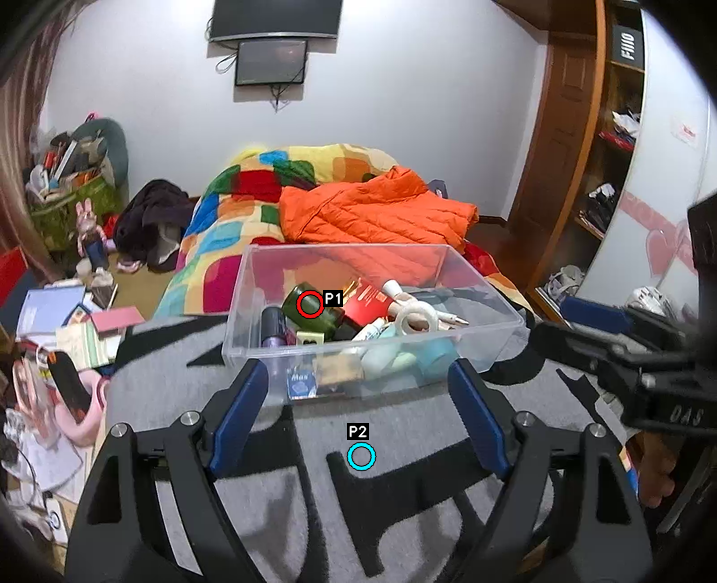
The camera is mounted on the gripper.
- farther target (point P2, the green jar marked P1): the green jar marked P1
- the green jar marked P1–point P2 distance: 147 mm
